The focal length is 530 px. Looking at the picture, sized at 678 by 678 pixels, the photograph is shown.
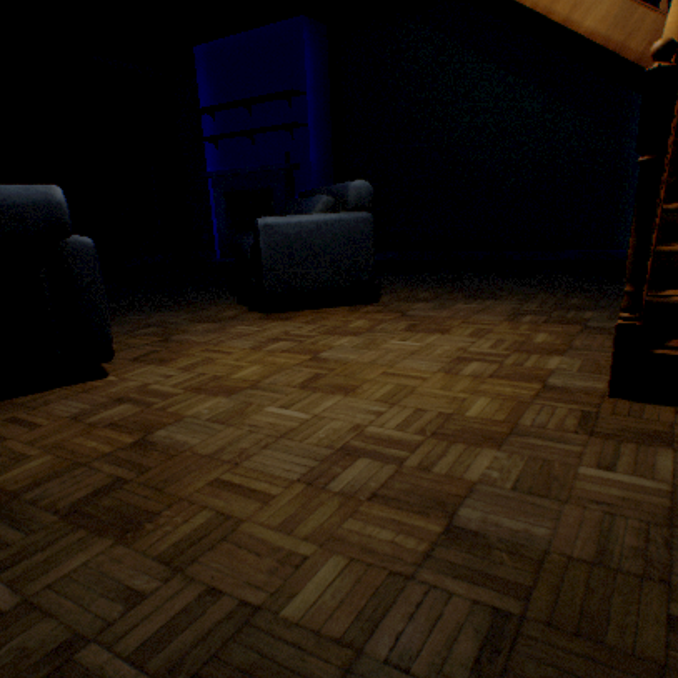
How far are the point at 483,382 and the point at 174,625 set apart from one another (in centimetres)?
182

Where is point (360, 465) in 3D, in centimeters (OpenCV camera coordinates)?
(7, 43, 177)

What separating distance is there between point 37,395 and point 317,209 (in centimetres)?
274

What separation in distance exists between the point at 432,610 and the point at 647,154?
5.96 ft

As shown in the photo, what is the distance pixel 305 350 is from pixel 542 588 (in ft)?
7.26

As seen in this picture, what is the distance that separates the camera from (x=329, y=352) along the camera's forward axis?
3.17m

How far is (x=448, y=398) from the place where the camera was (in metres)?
2.34

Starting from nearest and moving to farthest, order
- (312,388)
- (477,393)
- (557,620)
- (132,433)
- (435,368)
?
(557,620), (132,433), (477,393), (312,388), (435,368)

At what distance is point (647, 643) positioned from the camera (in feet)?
3.35

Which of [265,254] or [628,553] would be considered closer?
[628,553]

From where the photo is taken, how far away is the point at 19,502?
63.2 inches

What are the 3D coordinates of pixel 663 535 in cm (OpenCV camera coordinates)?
(81, 50, 135)

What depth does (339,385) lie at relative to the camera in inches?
101

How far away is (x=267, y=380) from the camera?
2697 millimetres

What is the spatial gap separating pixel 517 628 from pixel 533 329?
8.76ft

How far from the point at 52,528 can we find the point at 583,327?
318 centimetres

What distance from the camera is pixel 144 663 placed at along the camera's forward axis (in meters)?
0.99

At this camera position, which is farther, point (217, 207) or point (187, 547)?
point (217, 207)

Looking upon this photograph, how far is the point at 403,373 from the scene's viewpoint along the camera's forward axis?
2.71 m

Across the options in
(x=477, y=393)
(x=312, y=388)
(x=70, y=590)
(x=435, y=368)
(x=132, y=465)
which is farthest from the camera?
(x=435, y=368)

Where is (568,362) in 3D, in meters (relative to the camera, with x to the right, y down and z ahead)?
(1.17, 0.13, 2.78)

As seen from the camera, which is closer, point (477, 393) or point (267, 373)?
point (477, 393)

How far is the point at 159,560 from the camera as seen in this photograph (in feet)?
4.28
